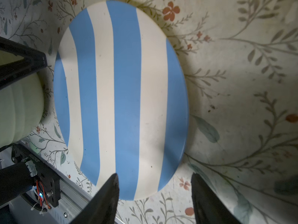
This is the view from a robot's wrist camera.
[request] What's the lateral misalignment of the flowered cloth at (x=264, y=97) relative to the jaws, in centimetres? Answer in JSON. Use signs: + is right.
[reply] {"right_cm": 7.3}
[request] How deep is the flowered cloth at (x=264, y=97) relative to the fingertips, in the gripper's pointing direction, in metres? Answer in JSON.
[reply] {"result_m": 0.015}
